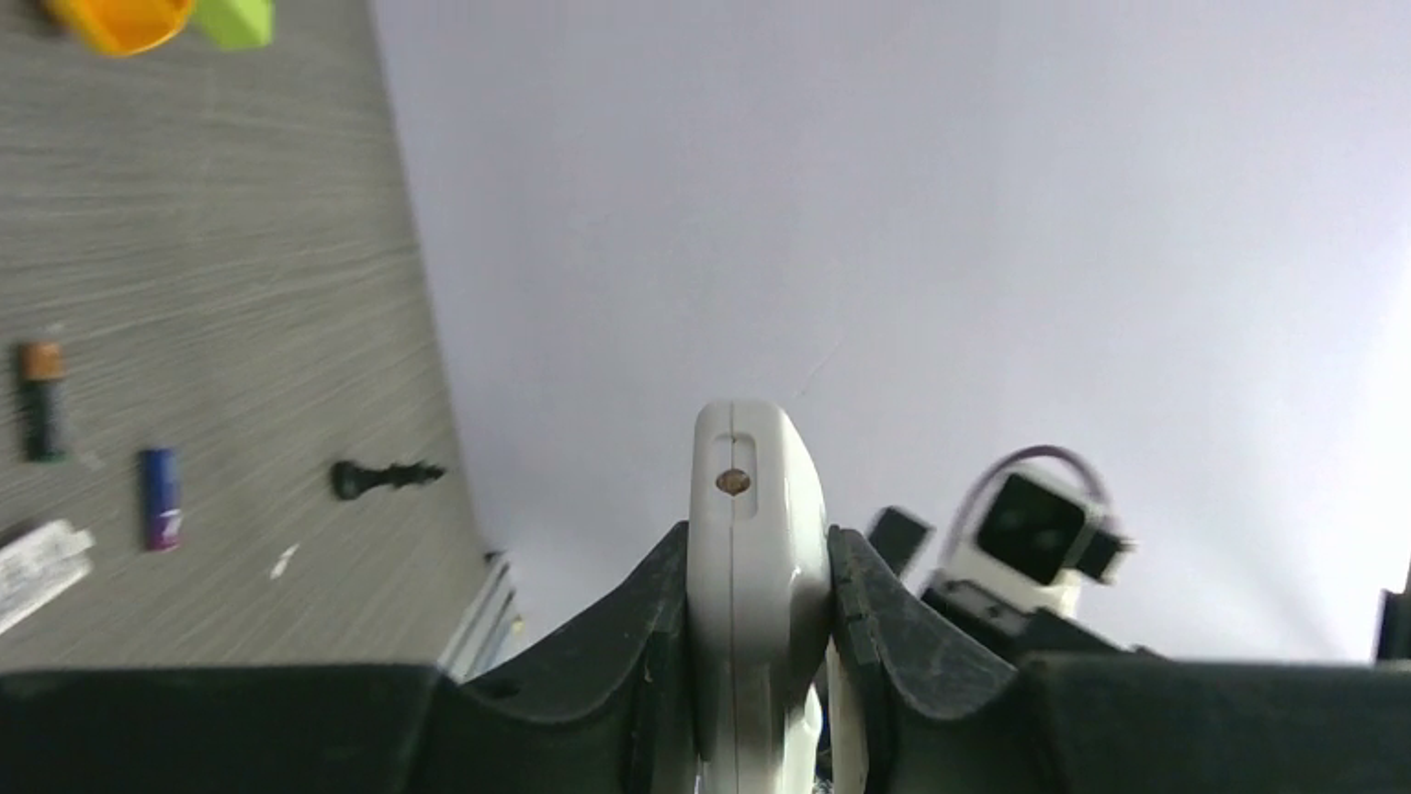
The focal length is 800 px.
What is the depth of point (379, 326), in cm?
56.2
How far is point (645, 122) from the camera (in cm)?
65.4
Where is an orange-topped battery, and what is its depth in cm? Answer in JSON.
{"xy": [43, 353], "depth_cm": 27.9}
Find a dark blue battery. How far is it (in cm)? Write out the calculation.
Pixel: (160, 469)
Edge pixels: (159, 448), (163, 549)
Apparent size = sqrt((163 - 159)**2 + (549 - 448)**2) = 101 px
Real size ~ 4.2 cm
Distance = focal length * real size / apparent size = 800 * 4.2 / 101 = 33.3 cm
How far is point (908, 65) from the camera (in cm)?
66.0
